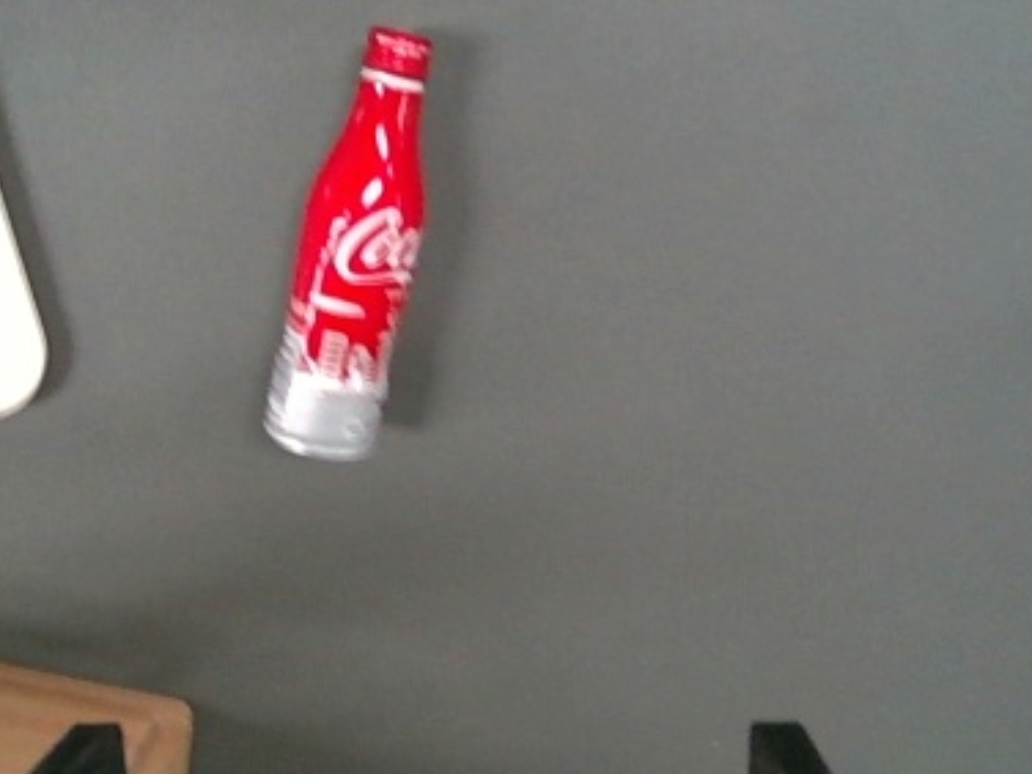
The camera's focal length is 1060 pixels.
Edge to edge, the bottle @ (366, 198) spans 4.9 centimetres.
